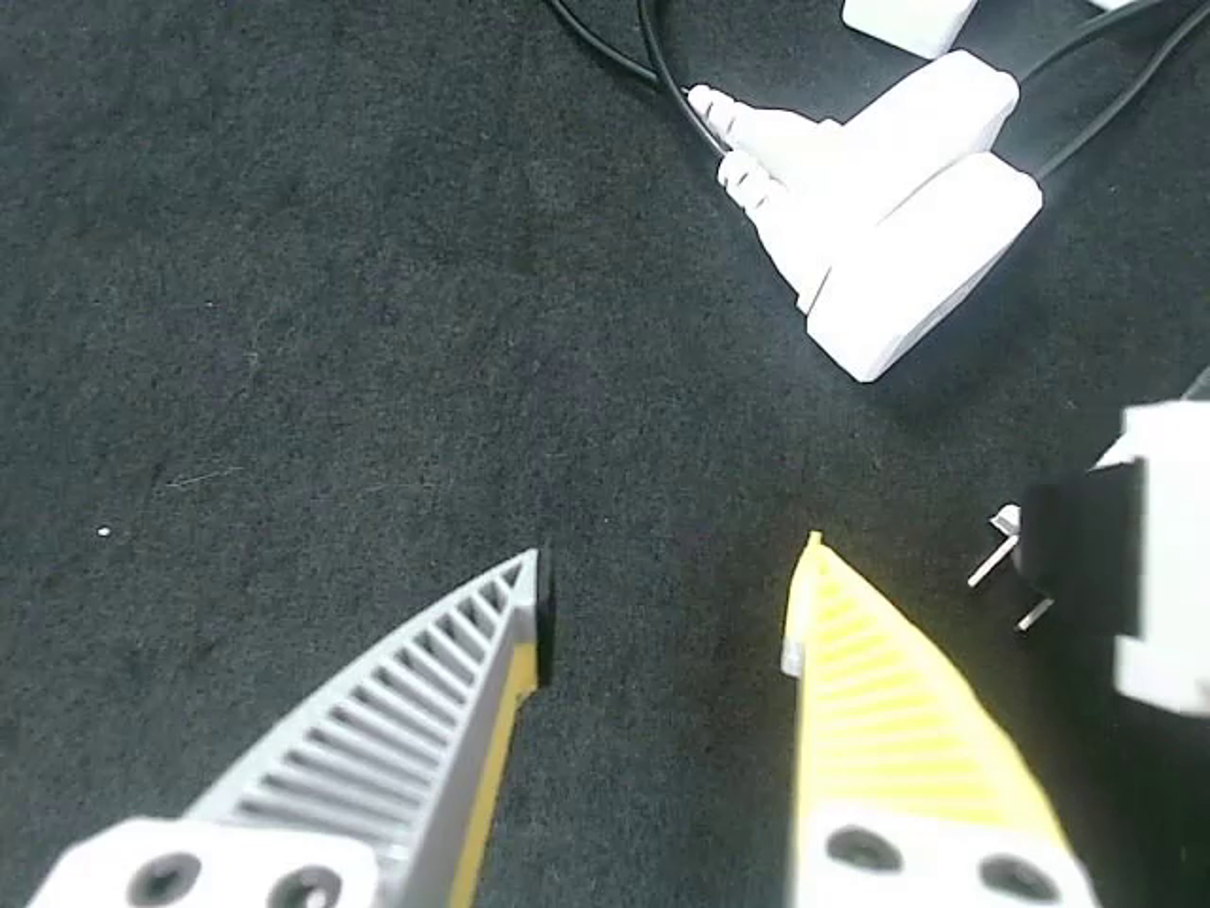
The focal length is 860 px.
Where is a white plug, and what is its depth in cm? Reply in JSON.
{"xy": [927, 33], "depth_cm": 21.5}
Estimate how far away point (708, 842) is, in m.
0.17
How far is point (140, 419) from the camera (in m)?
0.21
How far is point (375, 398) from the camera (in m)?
0.20
